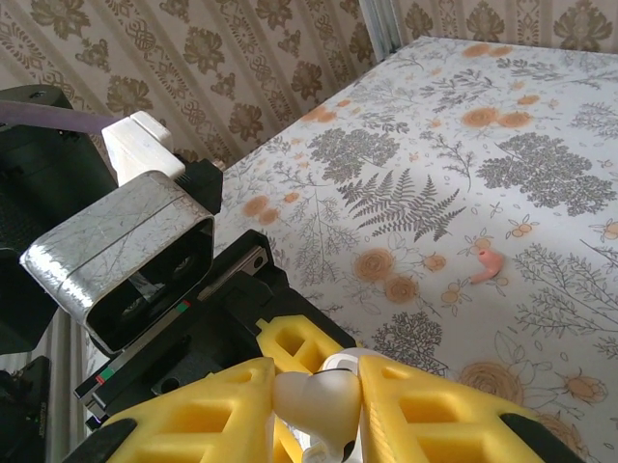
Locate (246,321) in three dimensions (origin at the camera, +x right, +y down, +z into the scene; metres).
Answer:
(-0.025, 0.035, 0.146)

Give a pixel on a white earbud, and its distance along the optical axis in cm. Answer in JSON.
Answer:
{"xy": [328, 395], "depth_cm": 8.1}

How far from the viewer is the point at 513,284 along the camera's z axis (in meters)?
0.294

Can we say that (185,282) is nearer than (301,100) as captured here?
Yes

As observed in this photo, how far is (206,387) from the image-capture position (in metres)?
0.075

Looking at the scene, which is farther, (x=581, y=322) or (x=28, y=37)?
(x=28, y=37)

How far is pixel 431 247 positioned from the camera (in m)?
0.351

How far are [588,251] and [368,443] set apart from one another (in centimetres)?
29.3

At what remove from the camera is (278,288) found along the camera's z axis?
15.7 centimetres

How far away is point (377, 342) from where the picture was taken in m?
0.307

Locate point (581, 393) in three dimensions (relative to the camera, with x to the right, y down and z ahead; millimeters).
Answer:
(166, 100, 229)

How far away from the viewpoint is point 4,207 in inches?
5.86

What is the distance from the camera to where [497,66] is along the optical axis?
515mm

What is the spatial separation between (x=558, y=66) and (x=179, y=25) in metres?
0.534

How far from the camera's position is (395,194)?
0.420 metres

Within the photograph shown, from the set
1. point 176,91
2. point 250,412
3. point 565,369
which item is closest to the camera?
point 250,412

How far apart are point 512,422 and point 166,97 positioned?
663mm

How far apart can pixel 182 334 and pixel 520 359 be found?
0.229 meters
